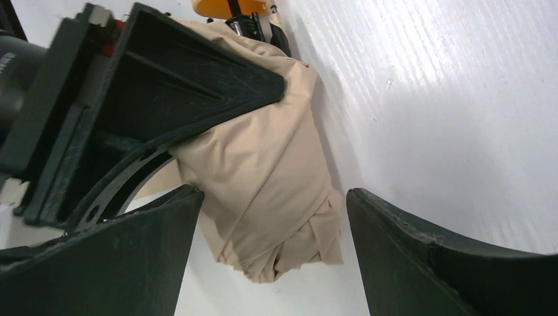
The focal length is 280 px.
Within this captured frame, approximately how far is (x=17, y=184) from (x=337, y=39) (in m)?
0.175

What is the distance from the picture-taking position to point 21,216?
0.369 ft

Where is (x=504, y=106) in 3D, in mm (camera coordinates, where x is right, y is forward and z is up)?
(119, 147, 26)

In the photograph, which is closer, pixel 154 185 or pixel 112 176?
pixel 112 176

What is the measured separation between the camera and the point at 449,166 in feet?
0.530

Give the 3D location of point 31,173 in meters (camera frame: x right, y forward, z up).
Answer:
(-0.094, 0.107, -0.006)

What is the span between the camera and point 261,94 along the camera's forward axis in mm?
149

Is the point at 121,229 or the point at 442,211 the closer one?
the point at 121,229

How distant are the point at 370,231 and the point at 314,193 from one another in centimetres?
4.5

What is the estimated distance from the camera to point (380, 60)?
0.553 ft

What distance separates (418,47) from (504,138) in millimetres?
67

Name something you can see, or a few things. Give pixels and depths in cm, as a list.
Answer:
- umbrella [263, 178]: 14.1 cm

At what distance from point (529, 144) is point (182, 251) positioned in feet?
0.588

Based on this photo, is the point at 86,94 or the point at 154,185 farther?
the point at 154,185

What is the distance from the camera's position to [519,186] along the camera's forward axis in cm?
14.9

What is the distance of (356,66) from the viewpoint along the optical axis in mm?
175

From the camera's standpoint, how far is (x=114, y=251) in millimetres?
73

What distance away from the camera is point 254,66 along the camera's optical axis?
15.0 centimetres
